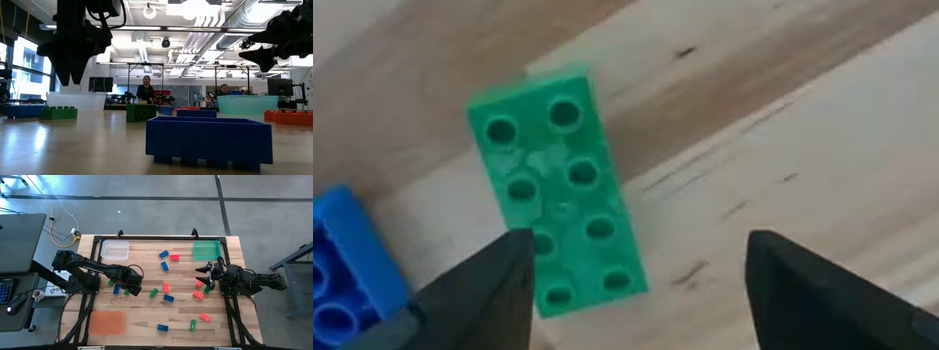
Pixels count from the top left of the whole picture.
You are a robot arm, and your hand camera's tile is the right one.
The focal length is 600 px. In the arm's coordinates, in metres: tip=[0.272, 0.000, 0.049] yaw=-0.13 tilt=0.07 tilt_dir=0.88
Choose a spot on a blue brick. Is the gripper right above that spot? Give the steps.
Blue brick: at (313, 275)
Going straight down, the gripper lands at: (623, 161)
Gap right in the image ~ -0.083 m
Gap up in the image ~ -0.025 m
Image right, in the arm's axes = (cos(yaw), sin(yaw)) = (cos(-0.13), sin(-0.13)) = (0.992, -0.130)
Image up, in the arm's axes = (-sin(yaw), cos(yaw)) = (0.130, 0.992)
Move = gap right * image right + gap up * image up = -0.083 * (0.992, -0.130) + (-0.025) * (0.130, 0.992) = (-0.086, -0.014) m
New position = tip + move = (0.272, 0.000) + (-0.086, -0.014) = (0.186, -0.014) m
Length of the move = sqrt((-0.086)**2 + (-0.014)**2) = 0.087 m
Lined up (within 0.02 m)? 0.087 >= 0.02, so no
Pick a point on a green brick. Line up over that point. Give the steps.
Green brick: at (557, 190)
Going straight down, the gripper lands at: (623, 161)
Gap right in the image ~ -0.019 m
Gap up in the image ~ -0.001 m
Image right, in the arm's axes = (cos(yaw), sin(yaw)) = (cos(-0.13), sin(-0.13)) = (0.992, -0.130)
Image up, in the arm's axes = (-sin(yaw), cos(yaw)) = (0.130, 0.992)
Move = gap right * image right + gap up * image up = -0.019 * (0.992, -0.130) + (-0.001) * (0.130, 0.992) = (-0.019, 0.001) m
New position = tip + move = (0.272, 0.000) + (-0.019, 0.001) = (0.253, 0.001) m
Length of the move = sqrt((-0.019)**2 + 0.001**2) = 0.019 m
Lined up before the move (within 0.02 m)? 0.019 < 0.02, so yes
